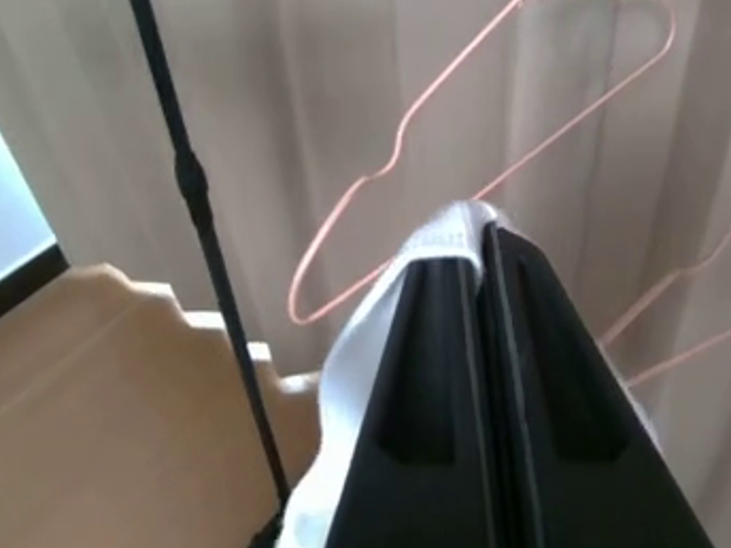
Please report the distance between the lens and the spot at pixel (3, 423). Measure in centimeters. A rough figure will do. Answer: 162 cm
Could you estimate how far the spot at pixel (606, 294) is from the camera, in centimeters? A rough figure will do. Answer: 90 cm
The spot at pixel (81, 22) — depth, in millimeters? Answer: 1226 mm
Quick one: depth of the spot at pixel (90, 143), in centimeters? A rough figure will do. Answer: 150 cm
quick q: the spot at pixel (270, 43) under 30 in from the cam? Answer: no
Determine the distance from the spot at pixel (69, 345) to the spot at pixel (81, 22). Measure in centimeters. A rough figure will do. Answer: 86 cm
